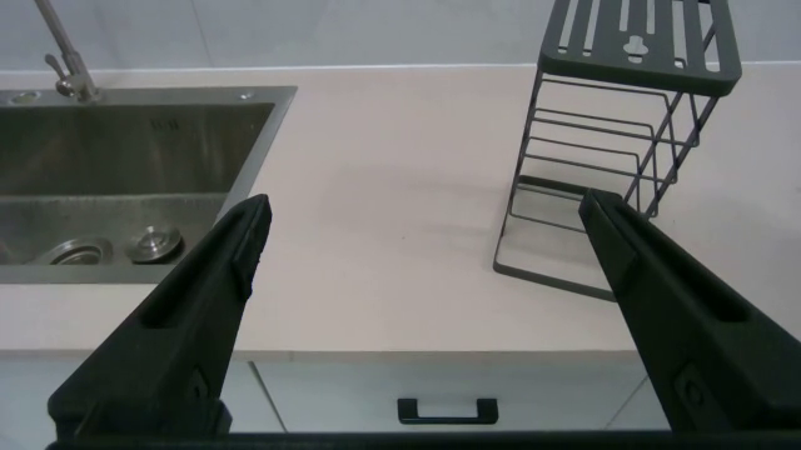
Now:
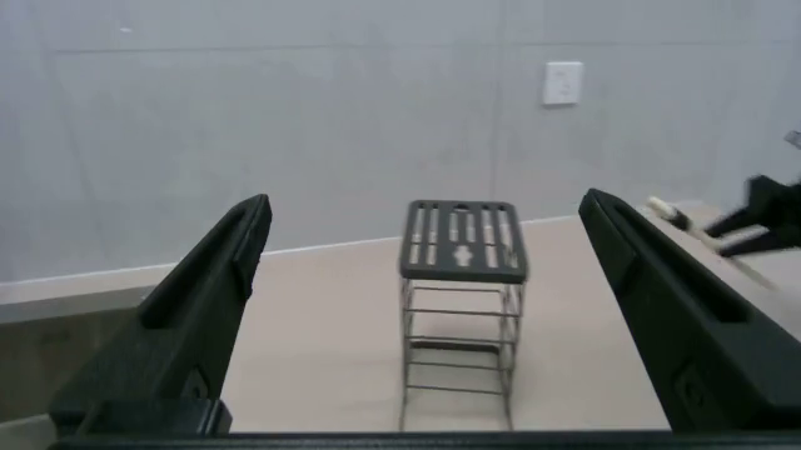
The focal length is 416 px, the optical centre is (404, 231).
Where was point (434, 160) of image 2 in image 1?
out of view
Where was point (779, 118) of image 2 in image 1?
out of view
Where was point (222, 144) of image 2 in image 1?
out of view
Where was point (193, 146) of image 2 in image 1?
out of view
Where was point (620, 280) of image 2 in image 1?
on the gripper
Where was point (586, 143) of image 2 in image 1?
out of view
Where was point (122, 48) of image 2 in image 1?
out of view
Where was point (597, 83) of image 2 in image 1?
out of view
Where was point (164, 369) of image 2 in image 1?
on the gripper
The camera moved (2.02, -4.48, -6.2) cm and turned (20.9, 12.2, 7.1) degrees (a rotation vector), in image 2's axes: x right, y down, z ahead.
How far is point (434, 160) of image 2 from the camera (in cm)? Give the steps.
Same point in image 1: out of view, so can't triangulate
Depth by eye ~ 84.8 cm
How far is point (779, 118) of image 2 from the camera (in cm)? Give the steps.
Same point in image 1: out of view, so can't triangulate
Depth by eye ~ 104.7 cm
